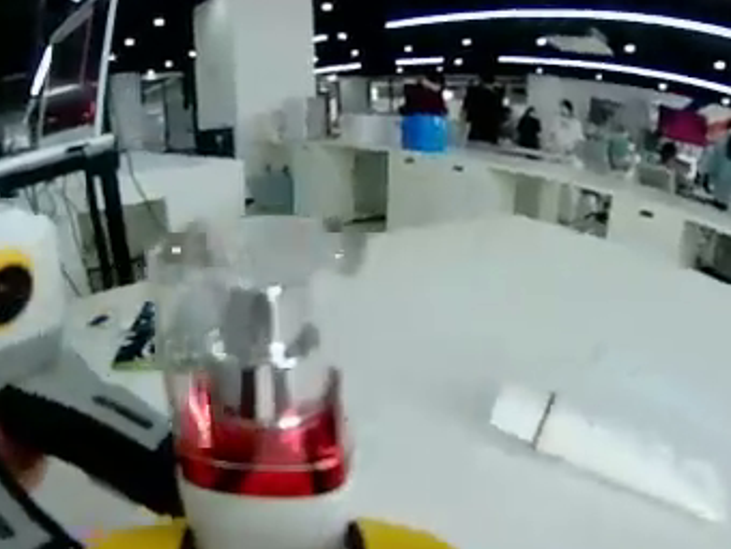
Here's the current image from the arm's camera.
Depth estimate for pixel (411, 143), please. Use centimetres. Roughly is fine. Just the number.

303

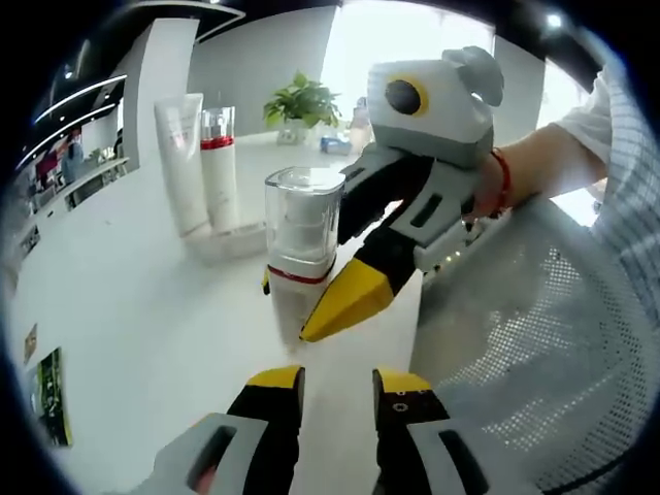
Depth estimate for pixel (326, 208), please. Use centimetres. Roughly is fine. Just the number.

8

